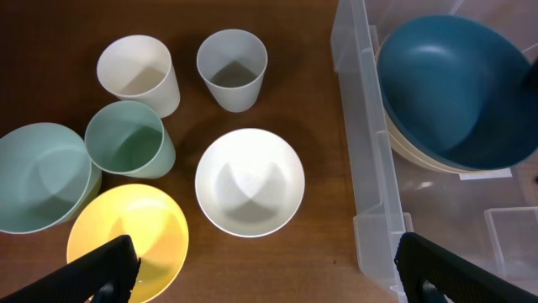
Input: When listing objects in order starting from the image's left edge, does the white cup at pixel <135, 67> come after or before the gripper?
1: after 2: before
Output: 2: before
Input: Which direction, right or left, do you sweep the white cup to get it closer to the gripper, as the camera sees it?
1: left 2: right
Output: 2: right
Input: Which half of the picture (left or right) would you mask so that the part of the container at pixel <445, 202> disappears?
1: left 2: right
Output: 2: right
